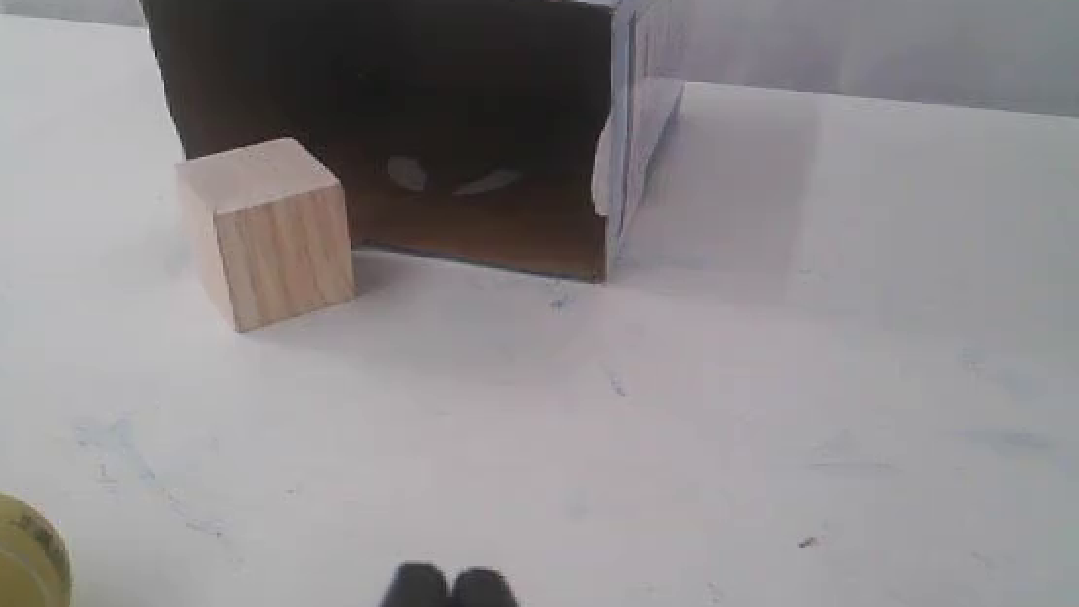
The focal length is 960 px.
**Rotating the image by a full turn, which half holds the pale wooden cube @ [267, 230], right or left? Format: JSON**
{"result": "left"}

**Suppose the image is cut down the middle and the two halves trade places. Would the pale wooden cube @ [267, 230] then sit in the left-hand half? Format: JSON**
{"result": "no"}

